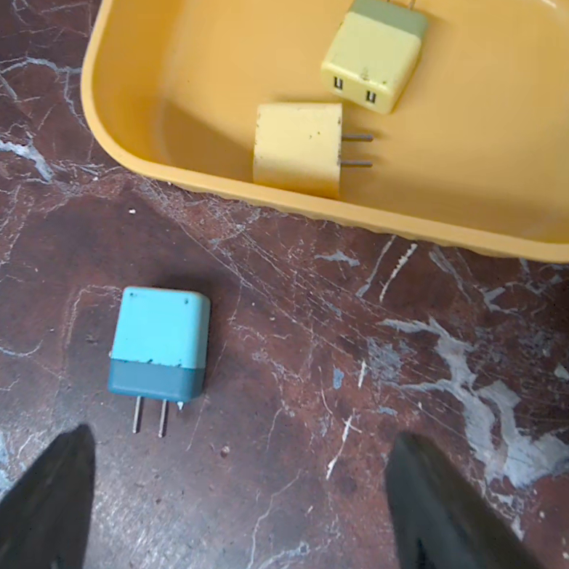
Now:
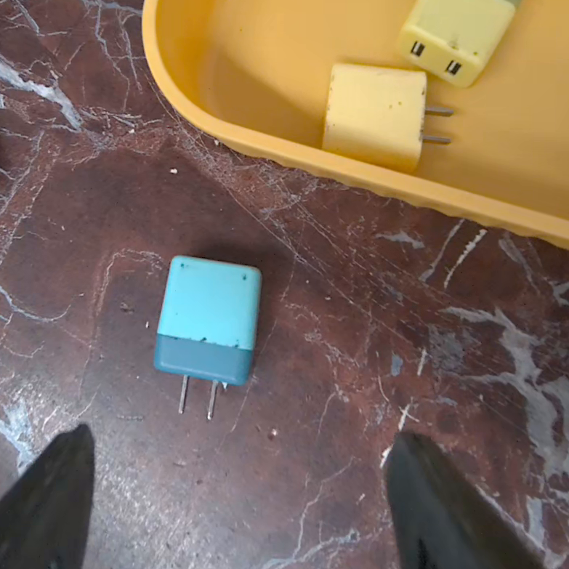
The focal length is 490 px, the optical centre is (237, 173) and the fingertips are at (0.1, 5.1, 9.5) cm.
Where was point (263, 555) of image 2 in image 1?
out of view
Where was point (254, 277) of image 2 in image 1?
[197, 301]
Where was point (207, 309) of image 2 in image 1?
[153, 333]
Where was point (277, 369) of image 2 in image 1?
[227, 389]
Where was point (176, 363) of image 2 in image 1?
[126, 385]
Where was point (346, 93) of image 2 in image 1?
[270, 128]
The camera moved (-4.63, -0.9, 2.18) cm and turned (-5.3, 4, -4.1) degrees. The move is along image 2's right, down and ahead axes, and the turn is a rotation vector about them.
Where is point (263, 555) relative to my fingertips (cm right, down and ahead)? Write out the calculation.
Same point in image 1: out of view, so can't triangulate
Depth ≈ 20.9 cm
Right of the camera ≈ 1.1 cm
Down from the camera ≈ 15.2 cm
From the fingertips = (right, down, depth) - fingertips = (1.1, 15.2, 20.9) - (0.1, 5.1, 9.5) = (1.0, 10.1, 11.4) cm
Between the fingers? no
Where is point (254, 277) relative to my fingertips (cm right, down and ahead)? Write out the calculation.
Same point in image 1: (197, 301)
Lens distortion: small
Without the rotation = (197, 301) rotated by (5.3, -4, 4.1) degrees = (156, 250)
Shift in x = 156 - 254 = -98 px
Pixels from centre = 156 - 237 = -81 px
Depth = (focal length × move right - pixels from centre × move ahead) / shift = (490 × (-4.63) - (-81) × 2.18) / (-98) = (-2268.7 - (-176.58)) / (-98) = -2092.12 / (-98) = 21.3 cm
Right of the camera ≈ 0.8 cm
Down from the camera ≈ 4.2 cm
From the fingertips = (right, down, depth) - fingertips = (0.8, 4.2, 21.3) - (0.1, 5.1, 9.5) = (0.7, -0.9, 11.8) cm
Between the fingers? no
